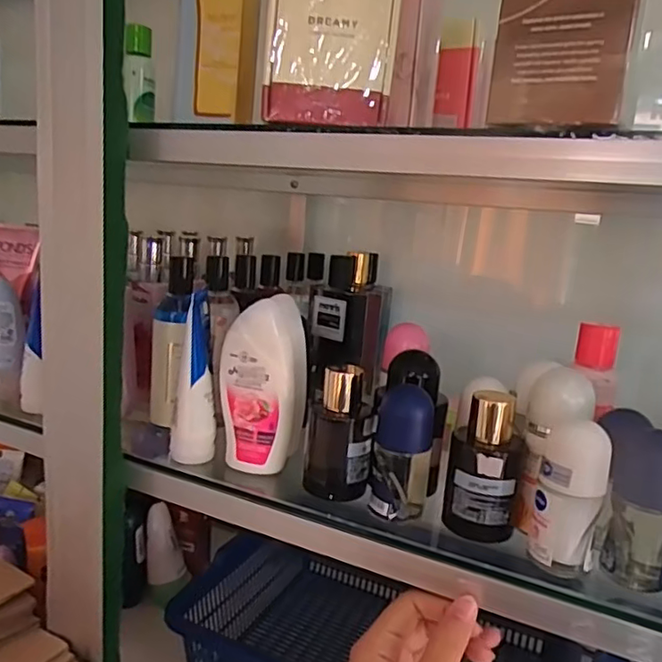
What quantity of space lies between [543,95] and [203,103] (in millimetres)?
247

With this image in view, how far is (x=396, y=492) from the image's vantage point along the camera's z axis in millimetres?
385

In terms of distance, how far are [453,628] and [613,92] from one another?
29.0 cm

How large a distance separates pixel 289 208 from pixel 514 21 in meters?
0.427

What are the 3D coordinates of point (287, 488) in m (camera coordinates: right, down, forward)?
(-0.033, 0.120, 0.449)

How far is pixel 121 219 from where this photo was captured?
406 millimetres

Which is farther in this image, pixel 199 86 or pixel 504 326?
pixel 504 326

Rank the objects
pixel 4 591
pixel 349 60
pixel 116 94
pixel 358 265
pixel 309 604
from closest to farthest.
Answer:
pixel 349 60
pixel 116 94
pixel 4 591
pixel 358 265
pixel 309 604

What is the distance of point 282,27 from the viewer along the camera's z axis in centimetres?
34.8

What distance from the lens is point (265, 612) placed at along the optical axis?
2.136ft

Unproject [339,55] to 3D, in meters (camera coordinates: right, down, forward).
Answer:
(0.005, -0.163, 0.348)

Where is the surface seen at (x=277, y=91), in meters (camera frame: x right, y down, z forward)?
(-0.032, -0.145, 0.356)

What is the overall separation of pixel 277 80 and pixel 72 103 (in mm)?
139

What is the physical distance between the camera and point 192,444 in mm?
441

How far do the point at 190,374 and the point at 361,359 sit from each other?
213 millimetres

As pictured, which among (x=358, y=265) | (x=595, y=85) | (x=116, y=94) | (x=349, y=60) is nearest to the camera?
(x=595, y=85)

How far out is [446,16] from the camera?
416mm

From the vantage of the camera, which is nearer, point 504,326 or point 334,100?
point 334,100

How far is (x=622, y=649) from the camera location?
0.311 metres

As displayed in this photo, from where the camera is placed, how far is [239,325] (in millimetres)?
426

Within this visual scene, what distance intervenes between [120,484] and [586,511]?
1.057 feet

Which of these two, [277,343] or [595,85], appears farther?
[277,343]

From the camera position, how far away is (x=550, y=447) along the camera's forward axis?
1.120 feet
